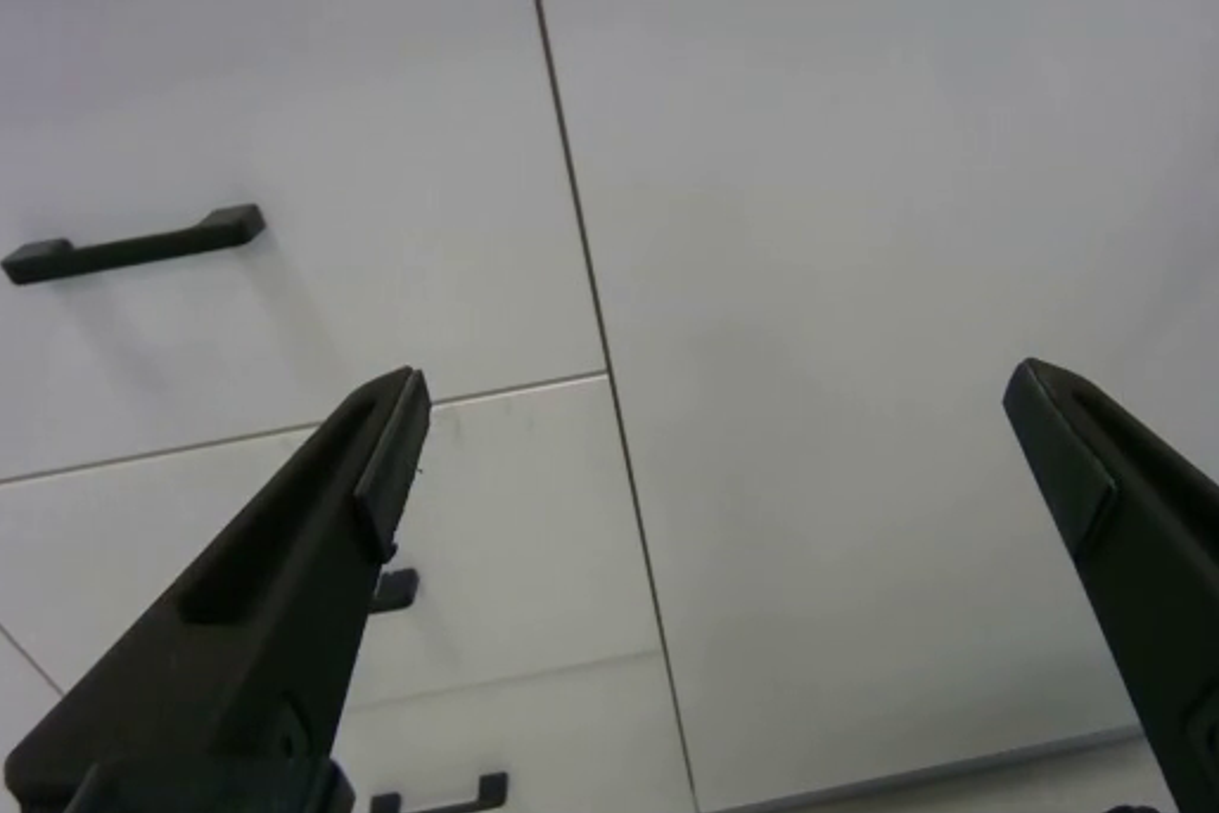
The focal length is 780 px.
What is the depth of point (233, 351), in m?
0.38
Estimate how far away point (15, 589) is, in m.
0.44
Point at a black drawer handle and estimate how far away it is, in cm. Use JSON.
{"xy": [43, 261], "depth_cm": 32.3}
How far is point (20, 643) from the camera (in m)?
0.46
